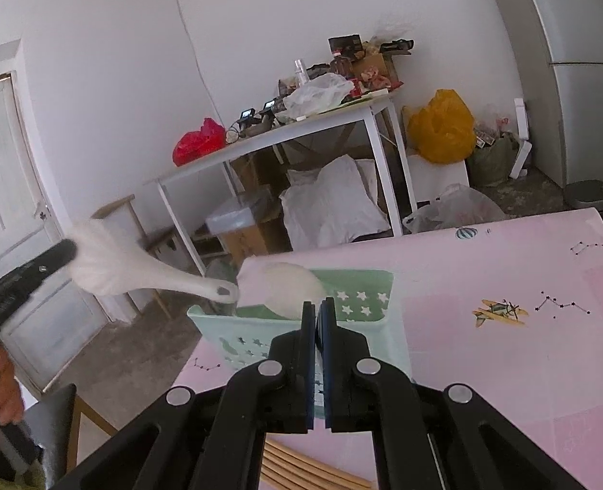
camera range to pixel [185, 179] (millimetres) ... 2094
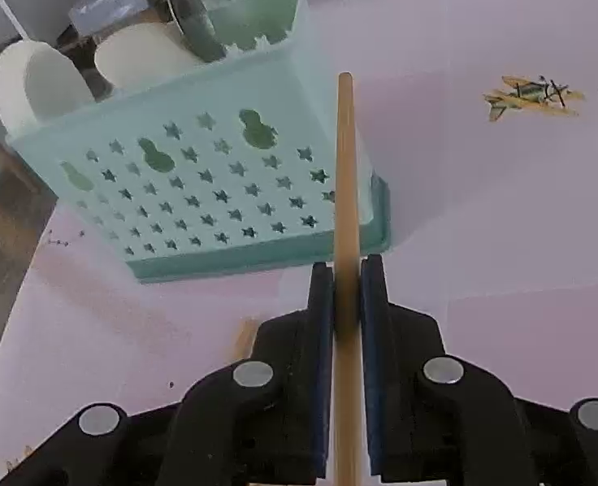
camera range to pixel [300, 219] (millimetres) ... 271
